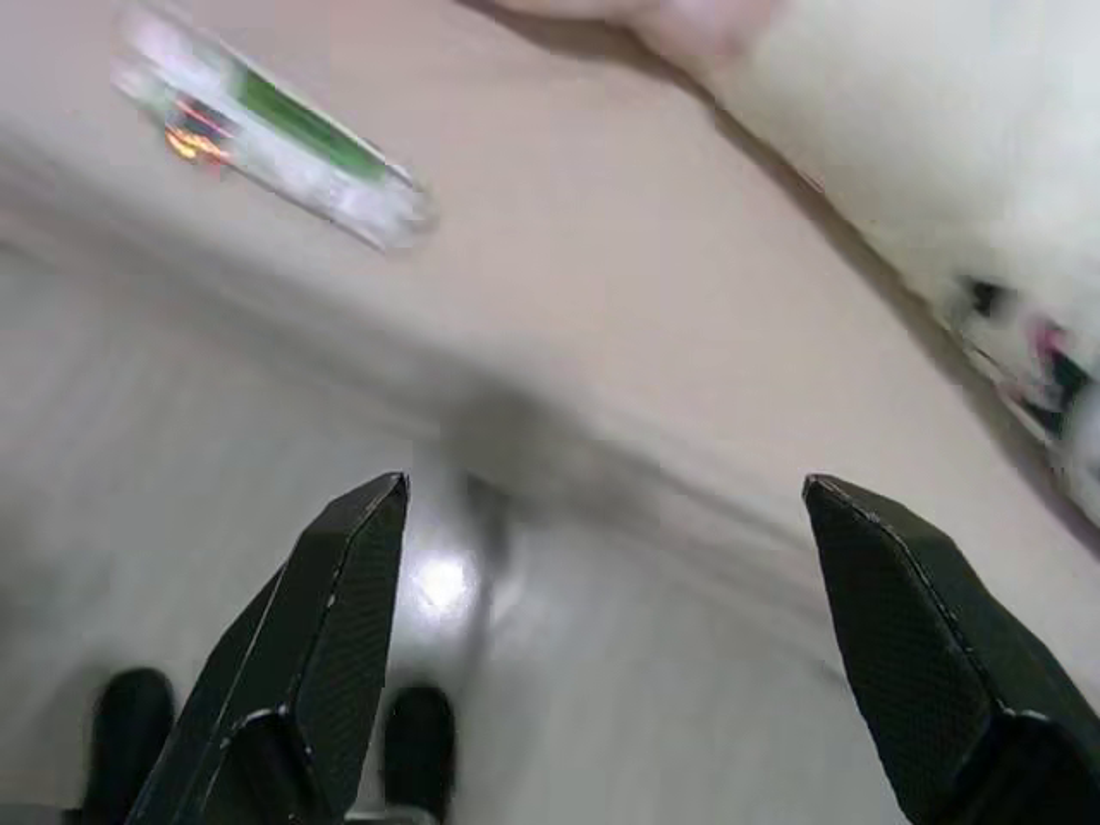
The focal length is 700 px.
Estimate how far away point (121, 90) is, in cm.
25.8
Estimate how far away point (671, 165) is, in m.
0.29
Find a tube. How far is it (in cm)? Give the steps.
Position in the image: (274, 129)
Edge pixels: (124, 44), (405, 241)
Size in pixels = √((405 − 124)² + (241 − 44)²) = 343 px
Actual size ≈ 12.6 cm
Depth = focal length × actual size / size in pixels = 700 × 12.6 / 343 = 25.7 cm
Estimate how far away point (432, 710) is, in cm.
63.5
